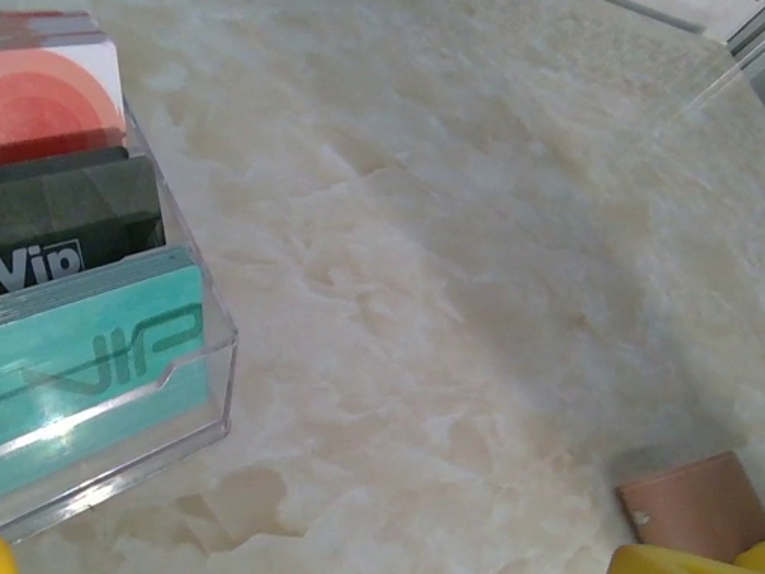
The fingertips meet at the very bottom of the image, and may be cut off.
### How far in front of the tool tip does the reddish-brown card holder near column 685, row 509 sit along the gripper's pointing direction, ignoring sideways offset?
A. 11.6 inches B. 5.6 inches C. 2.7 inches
B.

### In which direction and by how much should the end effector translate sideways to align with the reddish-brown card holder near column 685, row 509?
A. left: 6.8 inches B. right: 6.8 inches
B.

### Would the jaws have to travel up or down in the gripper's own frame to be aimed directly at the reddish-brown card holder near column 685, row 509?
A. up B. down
B.

